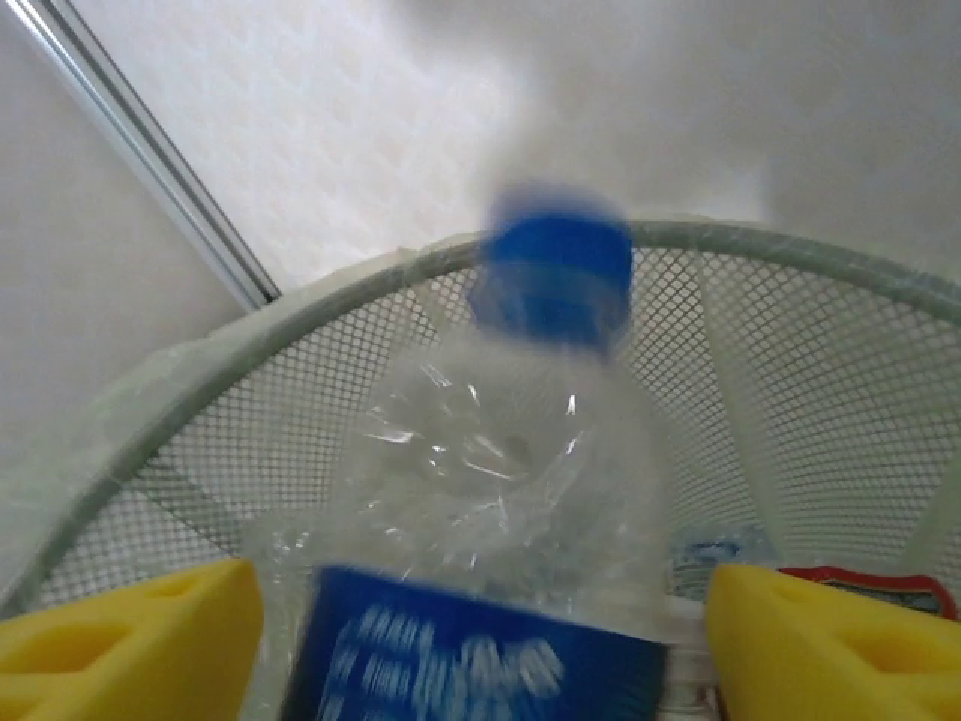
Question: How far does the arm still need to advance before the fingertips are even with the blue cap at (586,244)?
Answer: Roughly 90 millimetres ahead of the tips.

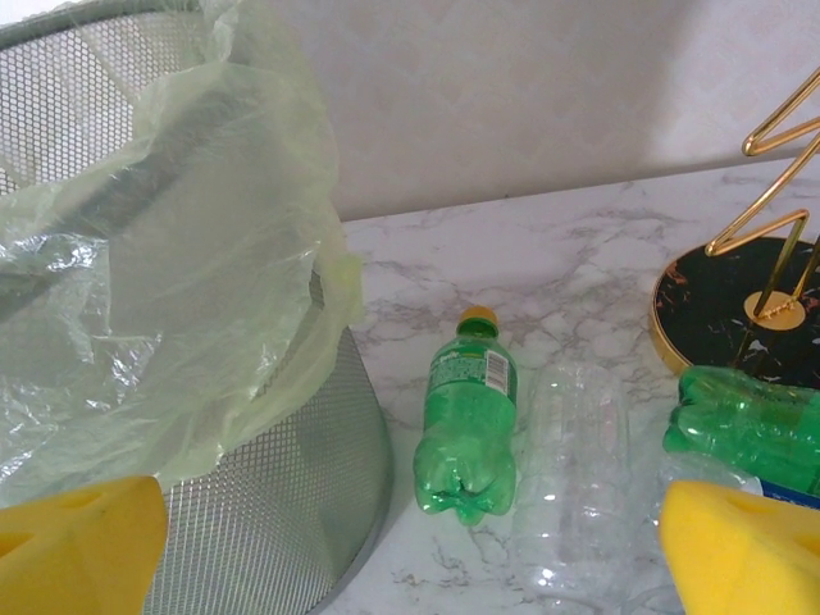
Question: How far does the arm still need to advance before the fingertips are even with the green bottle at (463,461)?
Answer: Roughly 157 millimetres ahead of the tips.

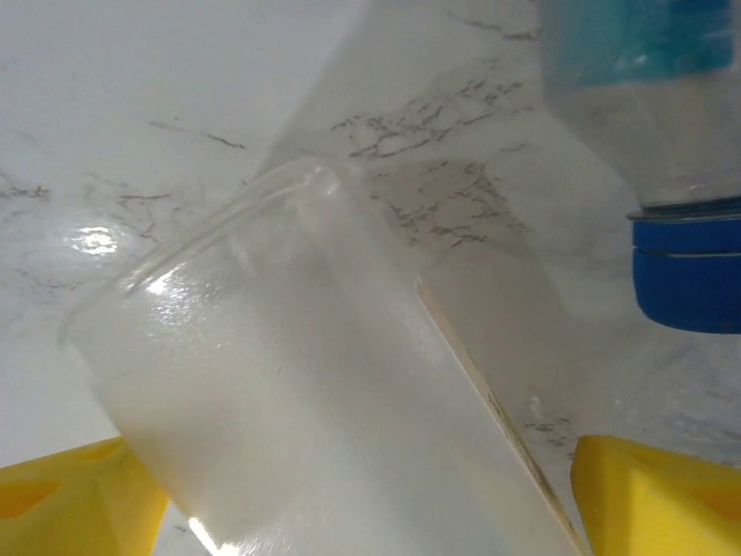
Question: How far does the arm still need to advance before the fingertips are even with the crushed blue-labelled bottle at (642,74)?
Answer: Roughly 53 millimetres ahead of the tips.

